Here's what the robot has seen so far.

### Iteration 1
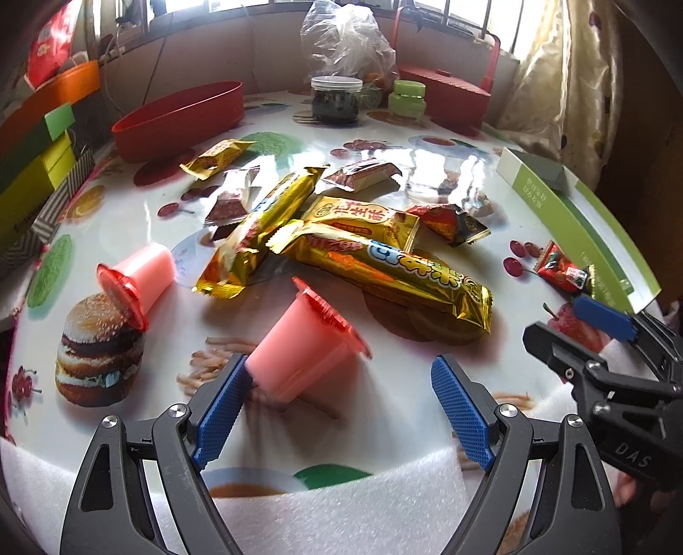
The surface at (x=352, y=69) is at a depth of 32.1 cm.
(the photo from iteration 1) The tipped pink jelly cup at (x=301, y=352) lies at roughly 9.7 cm from the camera.

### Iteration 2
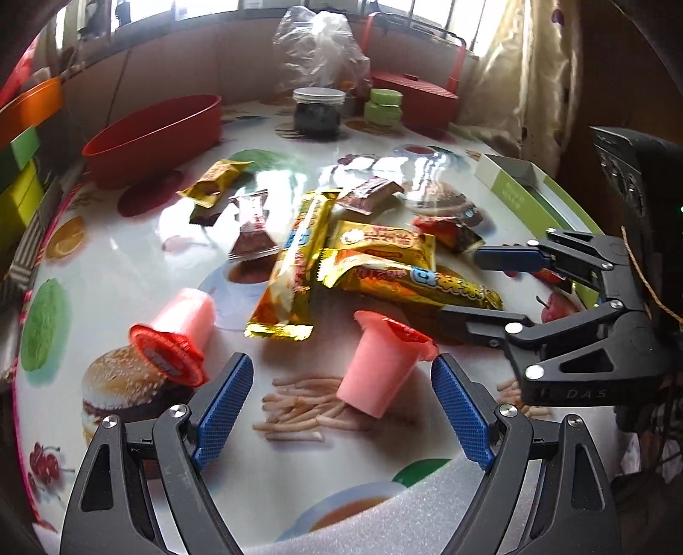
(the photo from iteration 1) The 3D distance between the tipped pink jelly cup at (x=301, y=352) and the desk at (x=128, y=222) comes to 21.1 cm.
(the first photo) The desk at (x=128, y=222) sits 17.6 cm from the camera.
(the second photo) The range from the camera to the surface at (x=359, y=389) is 11.1 cm.
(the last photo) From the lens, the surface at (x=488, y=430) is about 6.3 cm away.
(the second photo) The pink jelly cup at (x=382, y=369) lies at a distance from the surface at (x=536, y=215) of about 27.5 cm.
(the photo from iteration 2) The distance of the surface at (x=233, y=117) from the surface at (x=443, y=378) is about 47.4 cm.
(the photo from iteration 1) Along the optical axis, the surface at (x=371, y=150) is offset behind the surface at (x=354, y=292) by 10.8 cm.
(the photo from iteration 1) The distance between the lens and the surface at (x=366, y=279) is 14.2 cm.
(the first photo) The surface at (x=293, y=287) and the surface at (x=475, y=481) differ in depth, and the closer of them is the surface at (x=475, y=481).
